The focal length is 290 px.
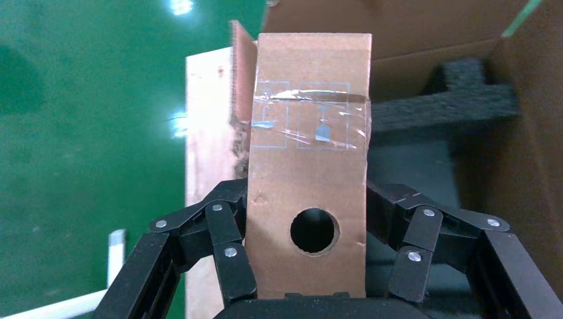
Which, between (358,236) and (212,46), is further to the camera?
(212,46)

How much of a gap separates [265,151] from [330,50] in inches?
2.23

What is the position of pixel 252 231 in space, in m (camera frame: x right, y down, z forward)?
(-0.013, 0.031, 0.129)

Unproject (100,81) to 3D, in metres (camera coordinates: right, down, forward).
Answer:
(-0.341, -0.153, 0.538)

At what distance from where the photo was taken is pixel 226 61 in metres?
0.468

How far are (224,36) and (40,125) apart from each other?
41.2cm

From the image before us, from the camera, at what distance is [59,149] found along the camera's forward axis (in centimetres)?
54.1

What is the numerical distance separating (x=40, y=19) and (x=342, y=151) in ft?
2.555

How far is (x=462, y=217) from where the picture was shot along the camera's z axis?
109 mm

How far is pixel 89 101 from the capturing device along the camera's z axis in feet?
1.765

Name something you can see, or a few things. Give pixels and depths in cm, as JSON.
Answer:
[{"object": "box", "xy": [309, 167], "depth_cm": 13.0}]

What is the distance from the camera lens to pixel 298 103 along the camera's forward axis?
134 mm

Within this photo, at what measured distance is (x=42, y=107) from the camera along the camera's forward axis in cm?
57.2

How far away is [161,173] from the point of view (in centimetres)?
47.2

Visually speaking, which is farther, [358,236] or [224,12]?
[224,12]

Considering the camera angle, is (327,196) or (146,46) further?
(146,46)

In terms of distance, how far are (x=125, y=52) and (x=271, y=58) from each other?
0.510 metres

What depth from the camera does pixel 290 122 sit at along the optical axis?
0.133m
